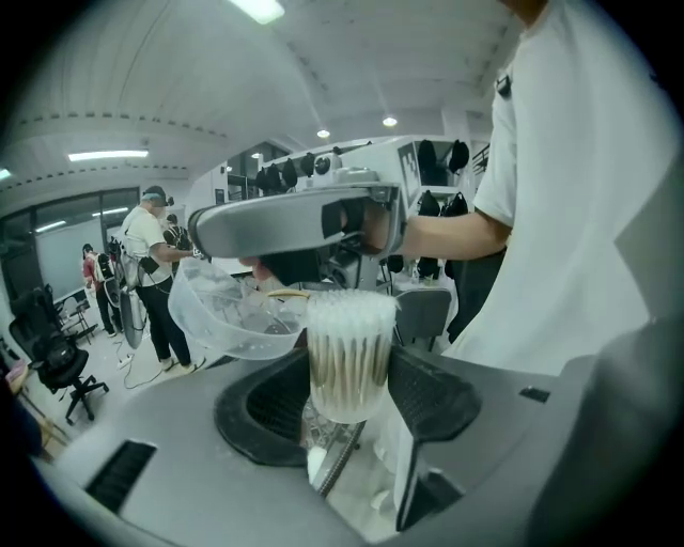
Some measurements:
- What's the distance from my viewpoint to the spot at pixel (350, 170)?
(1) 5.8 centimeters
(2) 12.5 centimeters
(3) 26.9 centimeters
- 2
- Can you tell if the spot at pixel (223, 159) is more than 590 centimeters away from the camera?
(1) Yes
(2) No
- 2
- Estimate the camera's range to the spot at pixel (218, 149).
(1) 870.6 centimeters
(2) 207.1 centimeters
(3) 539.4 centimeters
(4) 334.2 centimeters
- 2
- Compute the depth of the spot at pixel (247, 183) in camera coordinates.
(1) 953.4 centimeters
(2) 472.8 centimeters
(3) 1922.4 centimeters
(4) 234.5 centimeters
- 2
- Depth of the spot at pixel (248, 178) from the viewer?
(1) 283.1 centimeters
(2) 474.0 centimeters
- 2
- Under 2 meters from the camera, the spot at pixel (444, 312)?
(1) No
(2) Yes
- 2
